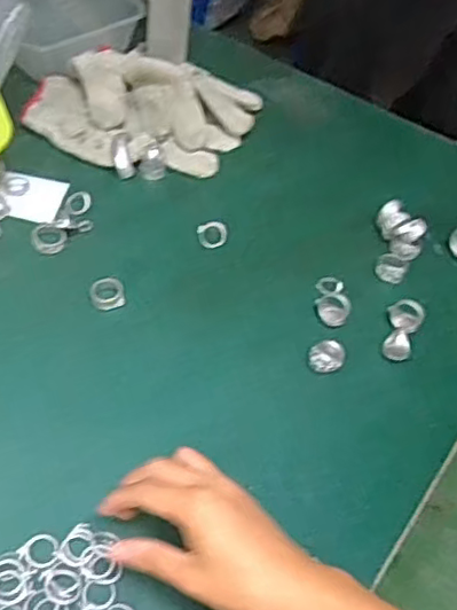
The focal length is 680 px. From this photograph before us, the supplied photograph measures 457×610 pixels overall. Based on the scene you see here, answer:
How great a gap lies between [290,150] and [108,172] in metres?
0.18

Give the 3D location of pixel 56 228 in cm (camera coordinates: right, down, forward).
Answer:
(-14.9, -6.5, 58.7)

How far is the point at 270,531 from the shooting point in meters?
0.37

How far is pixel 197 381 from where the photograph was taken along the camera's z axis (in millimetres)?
517

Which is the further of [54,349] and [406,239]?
[406,239]

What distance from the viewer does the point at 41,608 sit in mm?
393

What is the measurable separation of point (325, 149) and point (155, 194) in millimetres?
190

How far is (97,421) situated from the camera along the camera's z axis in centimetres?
48.5

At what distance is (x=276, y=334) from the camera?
1.824ft

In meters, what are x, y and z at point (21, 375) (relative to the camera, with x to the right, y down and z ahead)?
(-0.156, 0.053, 0.497)

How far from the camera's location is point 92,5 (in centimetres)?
79.8

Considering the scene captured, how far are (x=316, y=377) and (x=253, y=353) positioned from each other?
0.170 ft

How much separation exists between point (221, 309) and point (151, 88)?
10.48 inches

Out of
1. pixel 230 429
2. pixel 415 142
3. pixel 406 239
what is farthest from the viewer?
pixel 415 142

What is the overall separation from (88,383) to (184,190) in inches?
8.99

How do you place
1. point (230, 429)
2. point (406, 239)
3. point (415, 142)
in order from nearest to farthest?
1. point (230, 429)
2. point (406, 239)
3. point (415, 142)

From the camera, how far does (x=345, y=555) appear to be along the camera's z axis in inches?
17.55

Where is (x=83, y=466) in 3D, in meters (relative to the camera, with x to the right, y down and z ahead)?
(-0.102, 0.113, 0.462)

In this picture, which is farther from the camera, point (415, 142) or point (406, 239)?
point (415, 142)

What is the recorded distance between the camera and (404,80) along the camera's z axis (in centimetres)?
93.2

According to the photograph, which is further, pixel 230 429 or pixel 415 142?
pixel 415 142

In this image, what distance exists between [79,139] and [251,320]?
0.836 ft

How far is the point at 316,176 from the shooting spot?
2.261ft
